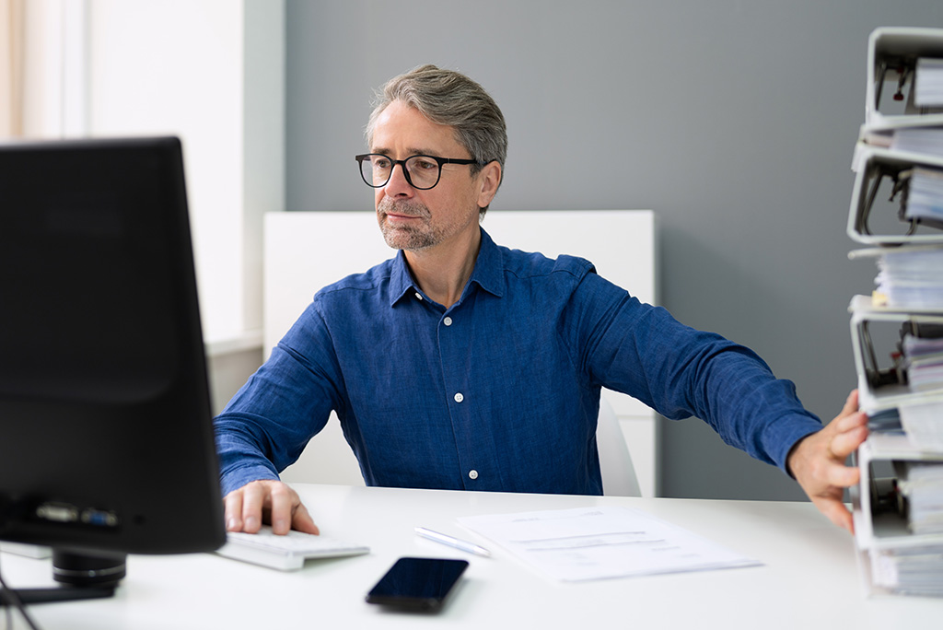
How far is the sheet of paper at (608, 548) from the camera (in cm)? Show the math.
Edge pixels: (459, 520), (760, 563)
Actual span across the line of sight: about 38.2 cm
Apparent span = sqrt((760 - 459)^2 + (563 - 520)^2) = 304 px
Focal length: about 840 px
Distance from the camera = focal length * actual span / apparent span = 840 * 38.2 / 304 = 105.6 cm
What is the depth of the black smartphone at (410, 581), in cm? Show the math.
Edge pixels: (366, 601), (468, 562)
Actual span across the line of sight: about 11.6 cm
Apparent span = sqrt((468 - 366)^2 + (601 - 562)^2) = 109 px
Distance from the camera = focal length * actual span / apparent span = 840 * 11.6 / 109 = 89.4 cm
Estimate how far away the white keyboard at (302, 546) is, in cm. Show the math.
Edge pixels: (228, 532), (361, 555)
Actual span across the line of sight: about 16.0 cm
Apparent span = sqrt((361 - 228)^2 + (555 - 532)^2) = 135 px
Distance from the camera = focal length * actual span / apparent span = 840 * 16.0 / 135 = 99.6 cm
